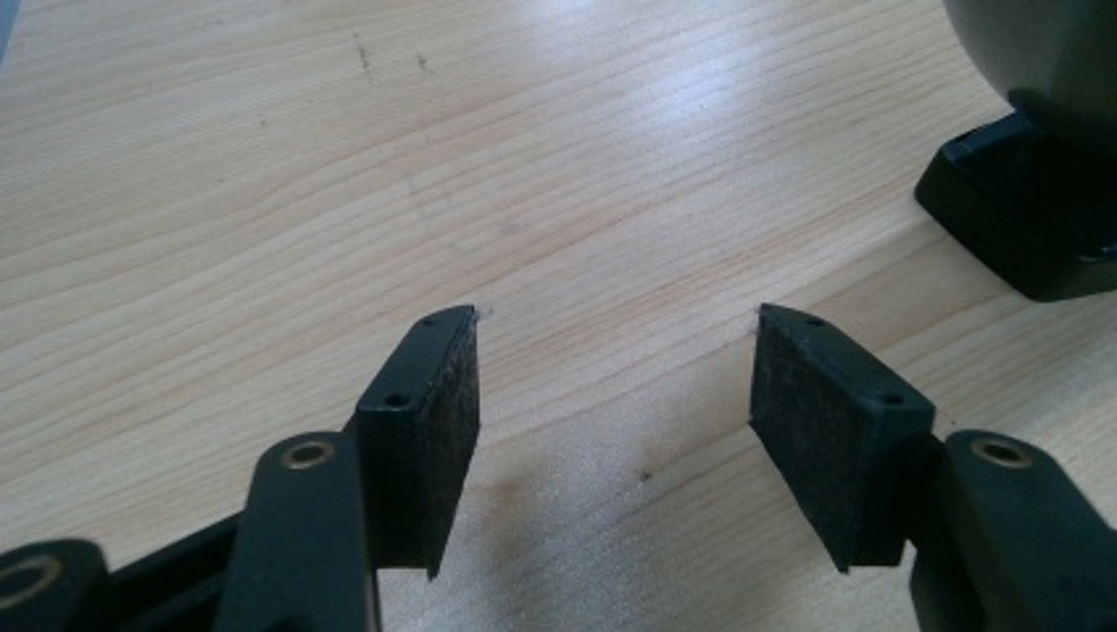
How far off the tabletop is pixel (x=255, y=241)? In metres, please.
around 0.000m

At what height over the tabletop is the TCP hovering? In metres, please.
around 0.021m

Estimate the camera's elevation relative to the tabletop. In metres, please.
around 0.118m

